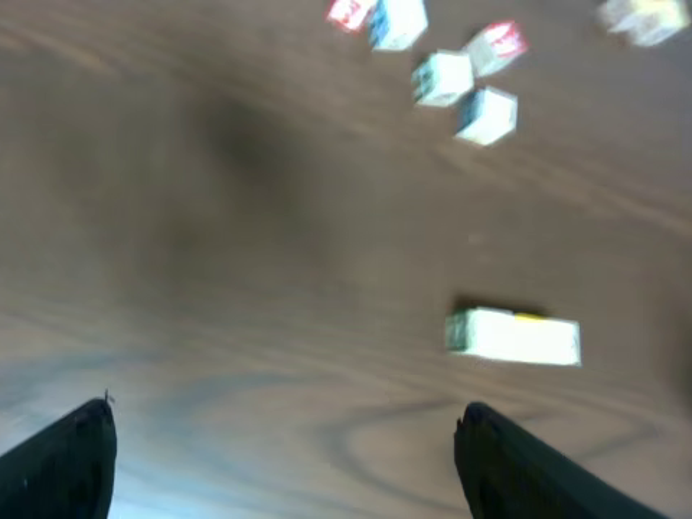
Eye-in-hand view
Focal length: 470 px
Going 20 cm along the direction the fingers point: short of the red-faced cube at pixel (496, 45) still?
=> Yes.
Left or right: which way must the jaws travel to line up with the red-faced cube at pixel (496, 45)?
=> Right.
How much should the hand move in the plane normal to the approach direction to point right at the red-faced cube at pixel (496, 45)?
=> 17.4 cm to the right and 6.2 cm up.
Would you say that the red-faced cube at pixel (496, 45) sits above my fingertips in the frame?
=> Yes.
